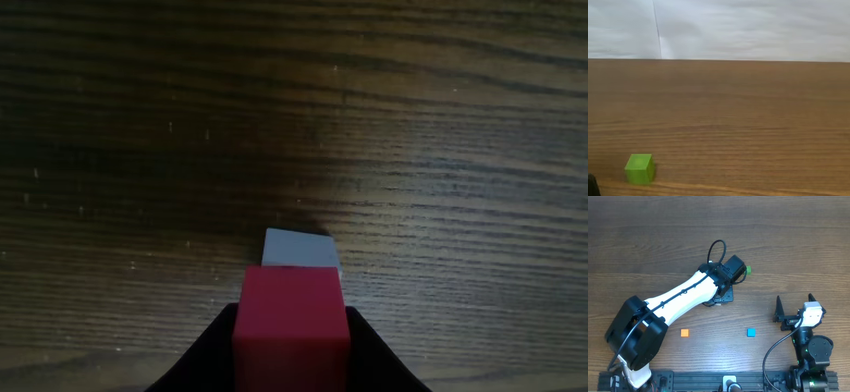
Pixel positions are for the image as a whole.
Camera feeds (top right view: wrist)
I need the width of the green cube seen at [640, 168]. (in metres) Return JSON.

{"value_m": 0.036}

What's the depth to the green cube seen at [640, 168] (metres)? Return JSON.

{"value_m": 0.305}

